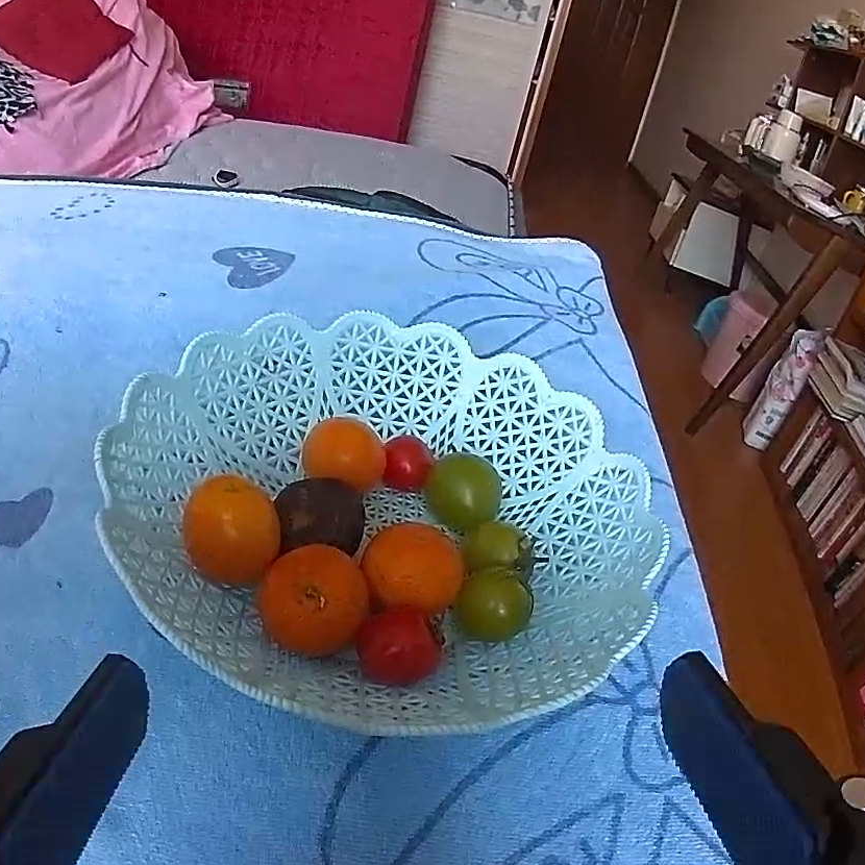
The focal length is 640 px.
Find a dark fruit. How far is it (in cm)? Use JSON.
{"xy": [315, 507], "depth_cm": 24.4}
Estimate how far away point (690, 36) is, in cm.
356.7
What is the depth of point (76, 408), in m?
0.315
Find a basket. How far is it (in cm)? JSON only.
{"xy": [240, 403], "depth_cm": 29.0}
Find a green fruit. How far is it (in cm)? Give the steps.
Position in the image: (466, 492)
Opposite edges: (429, 478), (499, 505)
Size in the image = sqrt((499 - 429)^2 + (505 - 478)^2) = 75 px
Actual size: about 3.3 cm
Distance = focal length * actual size / size in the image = 640 * 3.3 / 75 = 28.2 cm
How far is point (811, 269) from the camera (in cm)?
136.8
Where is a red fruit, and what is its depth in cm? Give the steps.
Position in the image: (396, 643)
Opposite edges: (358, 654), (440, 639)
Size in the image = sqrt((440 - 358)^2 + (654 - 639)^2) = 83 px
Actual size: about 2.8 cm
Distance = focal length * actual size / size in the image = 640 * 2.8 / 83 = 21.6 cm
